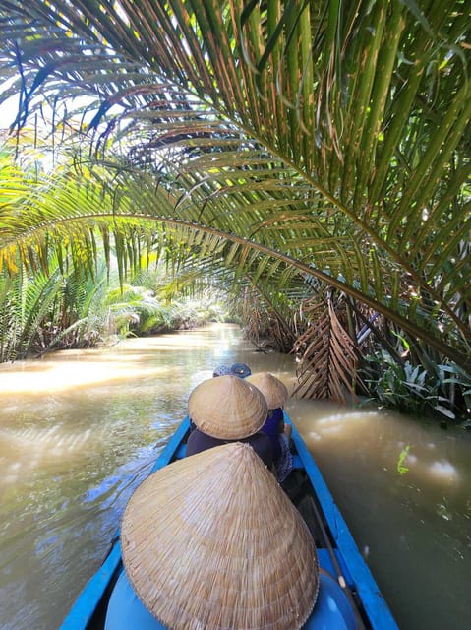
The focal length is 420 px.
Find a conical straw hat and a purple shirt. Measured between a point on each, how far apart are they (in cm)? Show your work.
Conical straw hat: pixel (227, 408), depth ≈ 196.4 cm
Purple shirt: pixel (253, 440), depth ≈ 195.6 cm
Offset in the image plane ≈ 19.2 cm
Depth offset = 196.4 - 195.6 = 0.8 cm
Straight-line distance = √(offset in the image plane² + depth offset²) = √(19.2² + 0.8²) = 19.2 cm
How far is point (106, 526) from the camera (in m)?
2.364
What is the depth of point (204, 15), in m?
1.132
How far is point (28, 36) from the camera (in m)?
1.213
